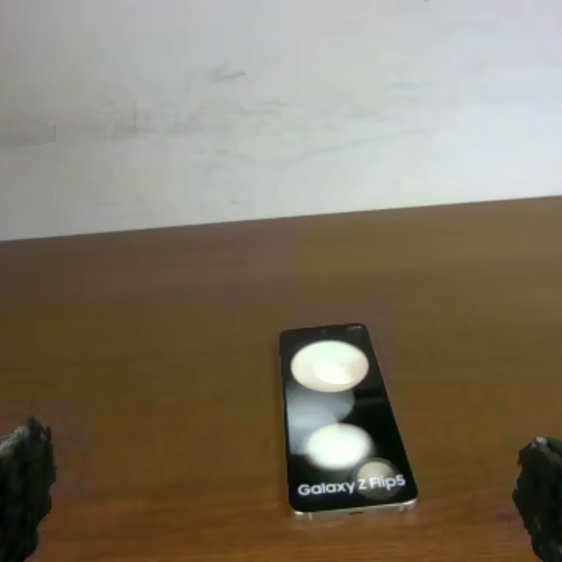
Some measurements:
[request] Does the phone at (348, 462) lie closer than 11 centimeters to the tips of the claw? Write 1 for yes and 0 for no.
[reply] 0
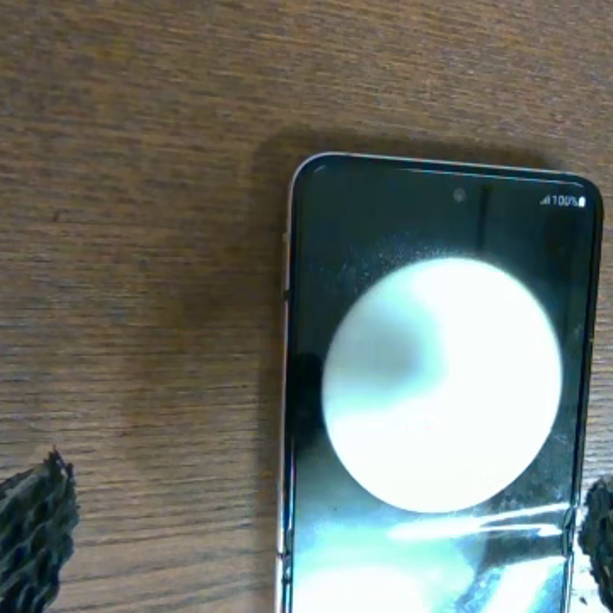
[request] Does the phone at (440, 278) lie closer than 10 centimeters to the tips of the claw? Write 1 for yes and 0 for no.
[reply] 1
